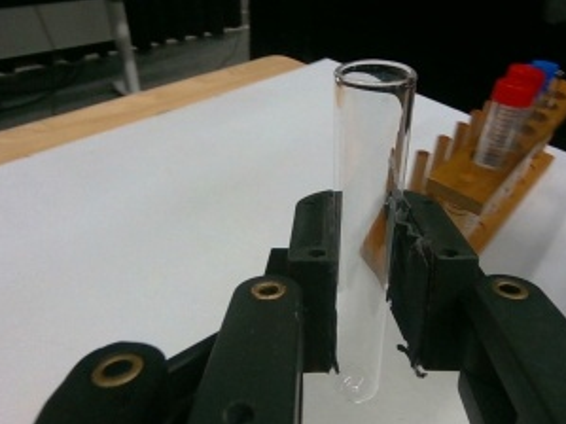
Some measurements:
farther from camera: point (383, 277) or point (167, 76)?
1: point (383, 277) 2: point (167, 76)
2
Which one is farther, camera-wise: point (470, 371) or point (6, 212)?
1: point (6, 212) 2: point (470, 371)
1
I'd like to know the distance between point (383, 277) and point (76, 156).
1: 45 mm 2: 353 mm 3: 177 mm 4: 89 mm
2
